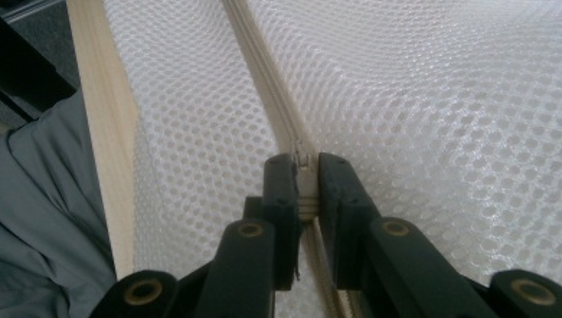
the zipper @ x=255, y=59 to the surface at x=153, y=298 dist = 106 mm
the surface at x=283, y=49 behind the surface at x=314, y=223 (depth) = 41 mm
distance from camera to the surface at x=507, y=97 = 120 mm
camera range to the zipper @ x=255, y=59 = 135 mm
